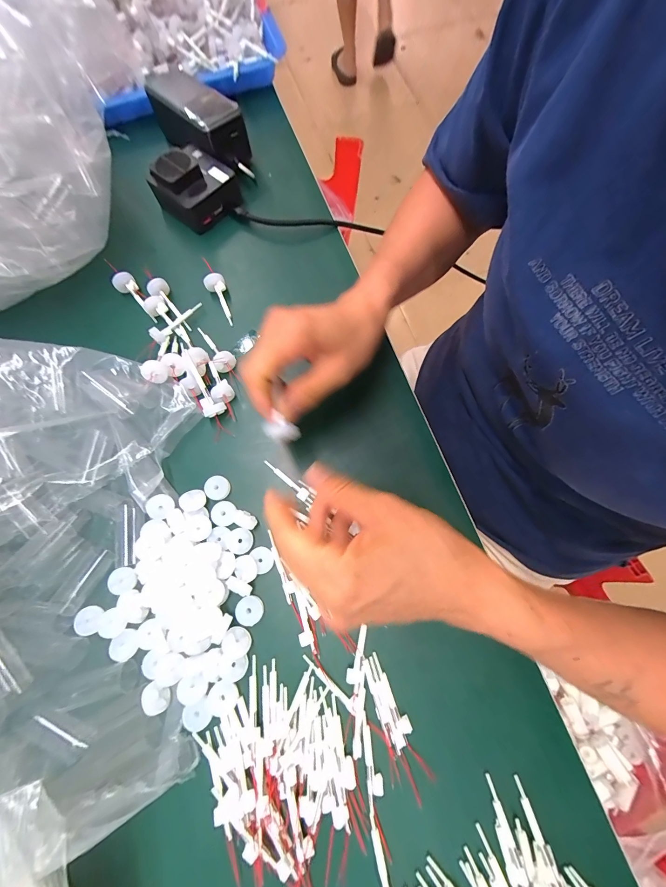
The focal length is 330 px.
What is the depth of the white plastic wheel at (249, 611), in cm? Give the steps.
Edges: (250, 595), (250, 627)
Actual size ≈ 2.5 cm
Apparent size = 627 − 595 = 32 px
Depth = focal length × actual size ÷ apparent size = 330 × 2.5 ÷ 32 = 25.8 cm
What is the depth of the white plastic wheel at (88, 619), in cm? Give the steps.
Edges: (88, 606), (88, 636)
Actual size ≈ 2.4 cm
Apparent size = 636 − 606 = 30 px
Depth = focal length × actual size ÷ apparent size = 330 × 2.4 ÷ 30 = 26.4 cm
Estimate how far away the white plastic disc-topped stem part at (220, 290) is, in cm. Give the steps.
Edges: (203, 258), (232, 326)
Actual size ≈ 7.7 cm
Apparent size = √((232 − 203)² + (326 − 258)²) = 74 px
Depth = focal length × actual size ÷ apparent size = 330 × 7.7 ÷ 74 = 34.3 cm
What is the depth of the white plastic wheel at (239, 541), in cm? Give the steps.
Edges: (240, 527), (240, 555)
Actual size ≈ 2.3 cm
Apparent size = 555 − 527 = 28 px
Depth = focal length × actual size ÷ apparent size = 330 × 2.3 ÷ 28 = 27.1 cm
